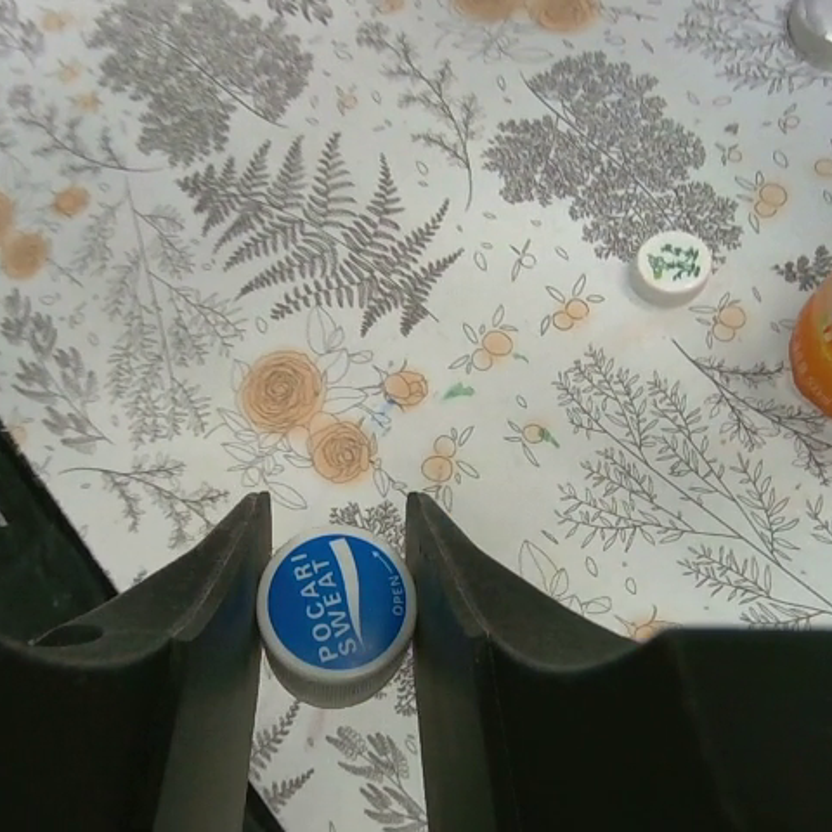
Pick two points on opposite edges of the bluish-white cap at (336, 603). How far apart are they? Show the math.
True span ~ 3.0 cm
Opposite edges: (336, 527), (336, 708)
Span in pixels = 708 - 527 = 181 px
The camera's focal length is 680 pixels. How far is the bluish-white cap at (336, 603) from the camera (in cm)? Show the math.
Distance = focal length * true span / span in pixels = 680 * 3.0 / 181 = 11.3 cm
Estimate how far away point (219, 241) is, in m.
0.343
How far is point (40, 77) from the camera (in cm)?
40.8
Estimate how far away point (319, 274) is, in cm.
32.5
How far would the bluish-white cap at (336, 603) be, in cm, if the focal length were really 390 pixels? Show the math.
Distance = focal length * true span / span in pixels = 390 * 3.0 / 181 = 6.5 cm
